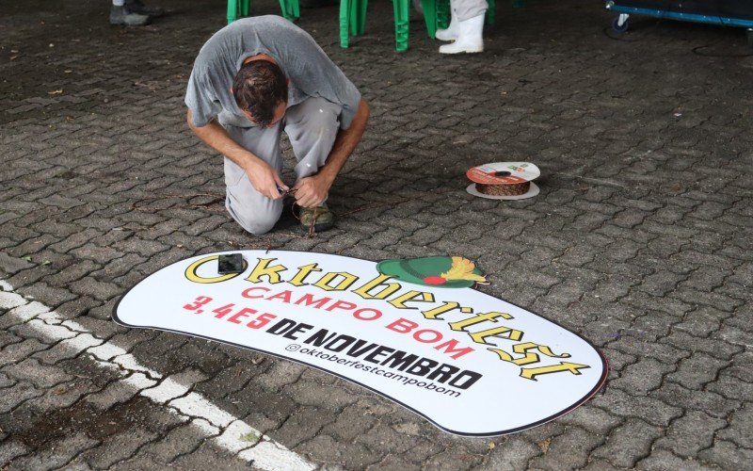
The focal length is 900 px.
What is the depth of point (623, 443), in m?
2.880
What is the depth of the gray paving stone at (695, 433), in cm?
292.0
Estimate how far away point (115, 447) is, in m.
2.957
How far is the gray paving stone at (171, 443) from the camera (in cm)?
296.9
